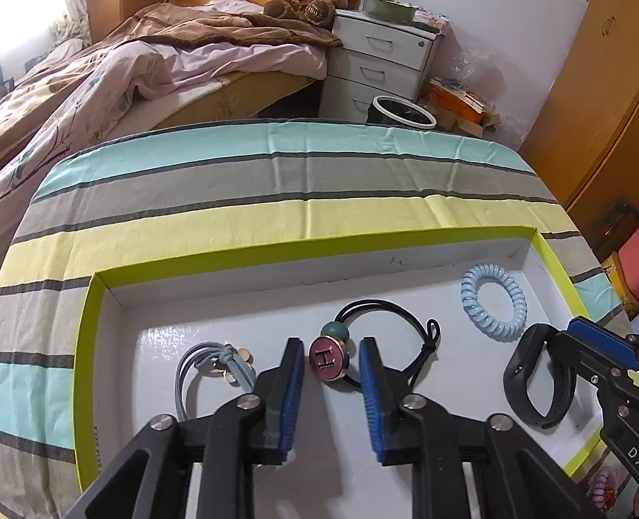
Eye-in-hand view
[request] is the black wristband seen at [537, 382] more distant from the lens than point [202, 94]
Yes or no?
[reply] no
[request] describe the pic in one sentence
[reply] A black gripper with blue finger pads reaches over a white box with a lime-green rim holding hair ties and a black band, set on a striped cloth in a bedroom with a bed and drawers behind.
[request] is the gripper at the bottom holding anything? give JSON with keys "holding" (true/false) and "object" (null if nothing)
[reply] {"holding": false, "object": null}
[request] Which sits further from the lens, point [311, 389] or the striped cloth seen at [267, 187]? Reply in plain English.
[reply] Probably the striped cloth seen at [267, 187].
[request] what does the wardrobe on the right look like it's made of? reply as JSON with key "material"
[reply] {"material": "wood"}
